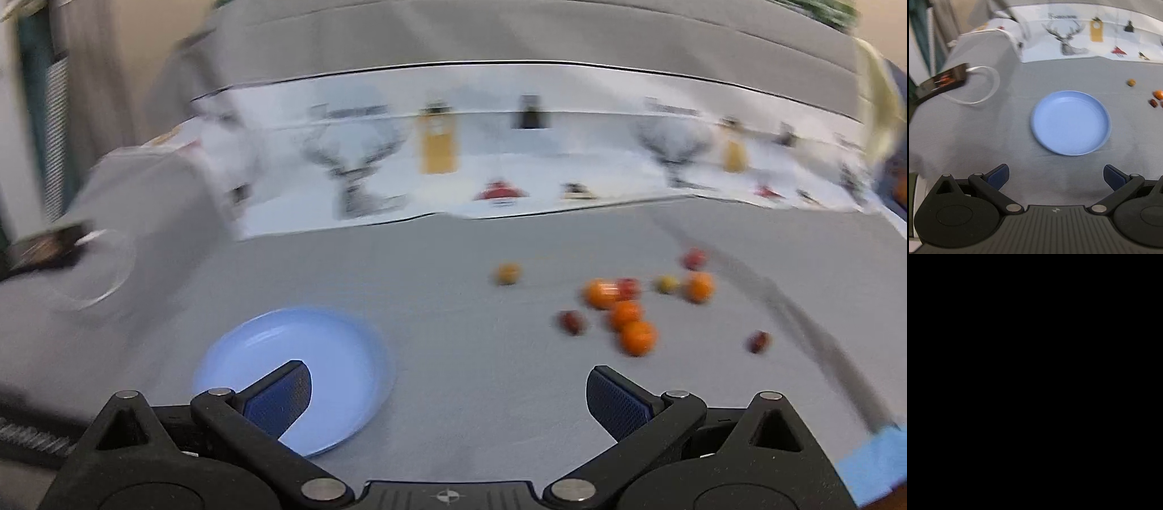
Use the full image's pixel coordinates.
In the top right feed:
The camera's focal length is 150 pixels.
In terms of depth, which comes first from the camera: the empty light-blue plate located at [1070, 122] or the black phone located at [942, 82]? black phone
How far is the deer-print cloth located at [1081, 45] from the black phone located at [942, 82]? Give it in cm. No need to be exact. 57
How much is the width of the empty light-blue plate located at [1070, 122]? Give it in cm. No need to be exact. 20
